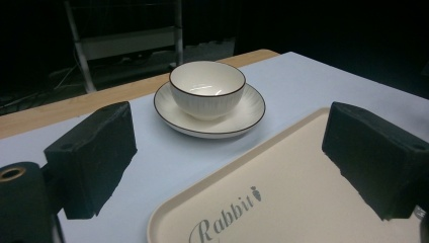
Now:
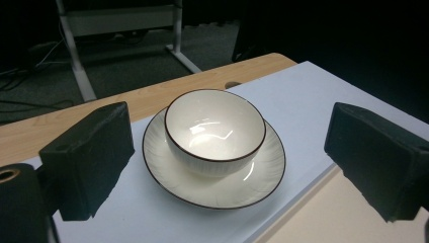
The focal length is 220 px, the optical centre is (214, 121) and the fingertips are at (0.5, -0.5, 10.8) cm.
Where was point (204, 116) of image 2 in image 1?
[200, 81]
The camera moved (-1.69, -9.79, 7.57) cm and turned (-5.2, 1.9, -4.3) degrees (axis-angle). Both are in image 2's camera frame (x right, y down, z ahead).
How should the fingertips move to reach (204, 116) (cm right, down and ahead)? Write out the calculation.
In image 1: (200, 81)
Lens distortion: small
Without the rotation = (200, 81) rotated by (5.2, -1.9, 4.3) degrees = (196, 59)
Disparity in y = 59 − 116 = -57 px
Pixels from centre = 59 − 121 = -62 px
Depth = (focal length × move down − pixels from centre × move ahead) / disparity = (220 × (-9.79) − (-62) × 7.57) / (-57) = (-2153.8 − (-469.34)) / (-57) = -1684.46 / (-57) = 29.6 cm
Right of the camera = (x − centre x) × depth / focal length = (204 − 214) × 29.6 / 220 = -1.3 cm
Down from the camera = (y − centre y) × depth / focal length = (116 − 121) × 29.6 / 220 = -0.7 cm
Offset = (right, down, depth) − fingertips = (-1.3, -0.7, 29.6) − (0.5, -0.5, 10.8) = (-1.8, -0.2, 18.8) cm
If I closed now, would that point be between the fingertips? no
